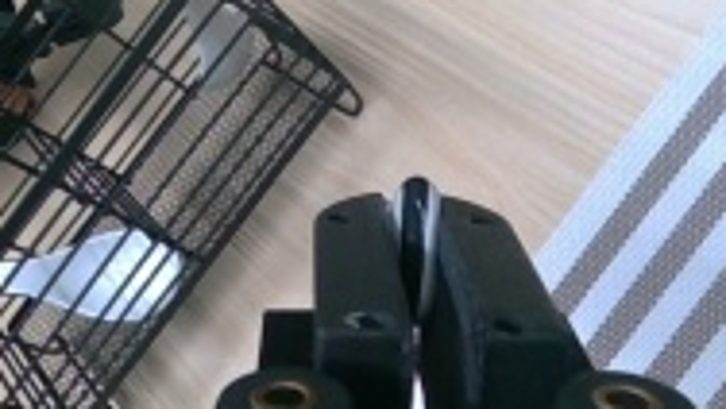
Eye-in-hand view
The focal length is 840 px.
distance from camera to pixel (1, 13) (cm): 44
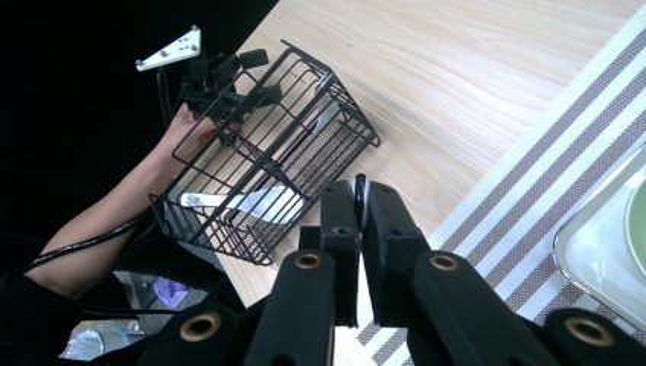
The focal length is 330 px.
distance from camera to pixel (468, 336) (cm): 5
